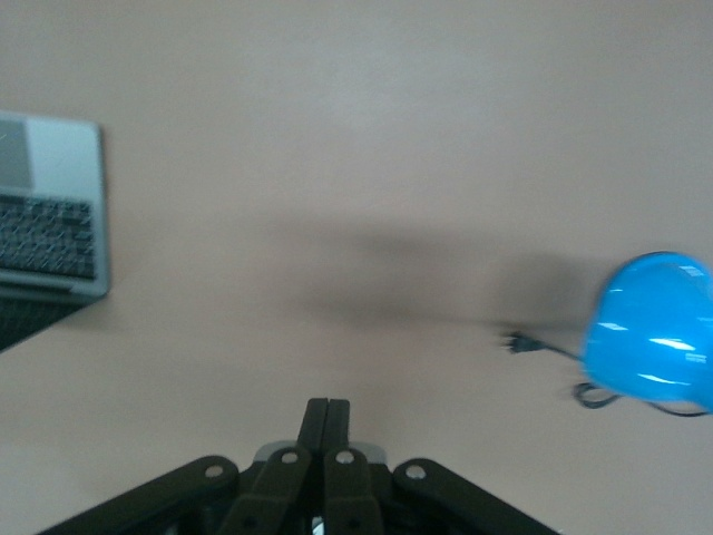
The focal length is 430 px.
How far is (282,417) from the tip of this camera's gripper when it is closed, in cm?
47.9

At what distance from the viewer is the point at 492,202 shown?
0.512 m

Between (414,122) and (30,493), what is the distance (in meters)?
0.791

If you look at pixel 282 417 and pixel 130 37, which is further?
pixel 282 417

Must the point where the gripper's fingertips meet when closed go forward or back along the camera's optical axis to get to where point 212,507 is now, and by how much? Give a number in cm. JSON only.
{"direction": "back", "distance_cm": 6.0}

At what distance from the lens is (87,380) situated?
60.3 cm

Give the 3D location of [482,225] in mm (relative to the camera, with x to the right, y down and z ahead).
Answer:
(149, -53, 521)

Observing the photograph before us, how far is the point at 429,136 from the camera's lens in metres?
0.494

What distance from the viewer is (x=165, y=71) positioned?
48.4cm

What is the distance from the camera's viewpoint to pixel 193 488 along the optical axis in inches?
4.01

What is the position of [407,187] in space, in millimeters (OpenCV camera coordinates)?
(57, -96, 511)

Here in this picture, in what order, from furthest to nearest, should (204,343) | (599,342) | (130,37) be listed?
(204,343) → (130,37) → (599,342)

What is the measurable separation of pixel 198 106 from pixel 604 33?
453mm

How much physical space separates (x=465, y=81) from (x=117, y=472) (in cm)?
72.7

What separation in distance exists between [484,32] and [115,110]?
426 millimetres

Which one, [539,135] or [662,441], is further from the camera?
[662,441]

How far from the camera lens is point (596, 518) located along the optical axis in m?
0.638

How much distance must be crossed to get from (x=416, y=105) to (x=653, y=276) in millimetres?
297

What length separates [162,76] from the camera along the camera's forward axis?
48.6cm

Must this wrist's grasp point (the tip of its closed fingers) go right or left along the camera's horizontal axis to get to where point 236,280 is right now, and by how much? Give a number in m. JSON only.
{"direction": "left", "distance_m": 0.146}

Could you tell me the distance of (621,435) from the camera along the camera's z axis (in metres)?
0.596

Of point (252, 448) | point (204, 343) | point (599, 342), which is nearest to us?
point (599, 342)

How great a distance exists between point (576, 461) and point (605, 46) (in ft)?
1.771

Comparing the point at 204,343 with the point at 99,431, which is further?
the point at 99,431

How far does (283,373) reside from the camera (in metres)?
0.588

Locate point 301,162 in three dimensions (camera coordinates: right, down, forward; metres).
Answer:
(-0.068, -0.126, 0.507)

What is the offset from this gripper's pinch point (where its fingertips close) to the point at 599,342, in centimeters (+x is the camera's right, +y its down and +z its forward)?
(19.2, -0.4, 15.8)
